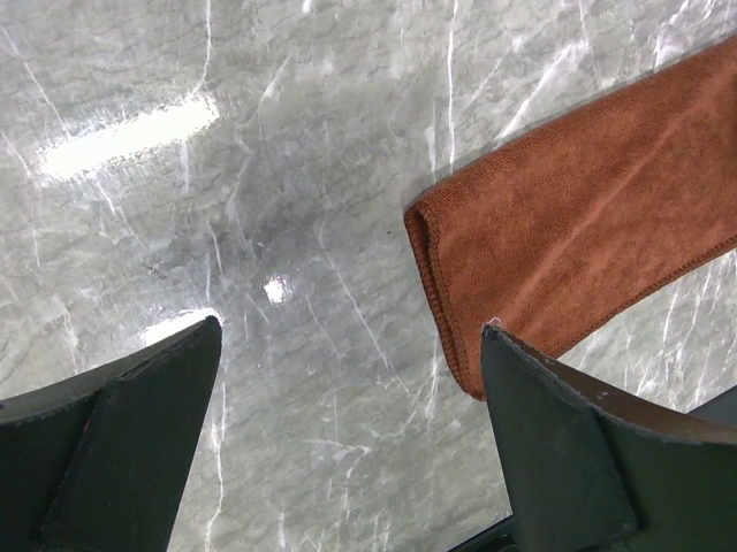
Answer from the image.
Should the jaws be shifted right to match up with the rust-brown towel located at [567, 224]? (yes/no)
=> yes
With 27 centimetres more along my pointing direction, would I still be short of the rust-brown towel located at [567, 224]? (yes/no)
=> no
